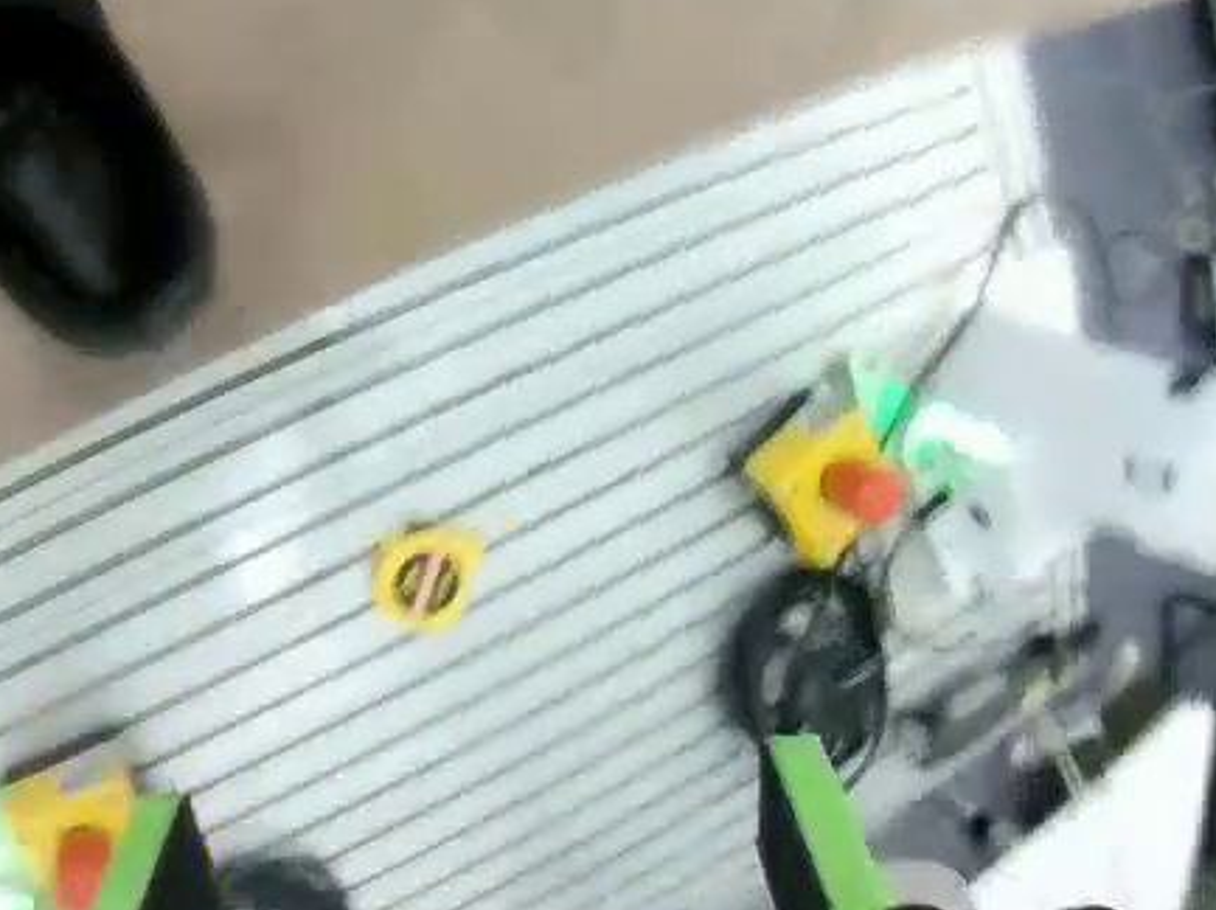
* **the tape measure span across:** 5.8 centimeters.
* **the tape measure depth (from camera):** 57.0 centimeters.
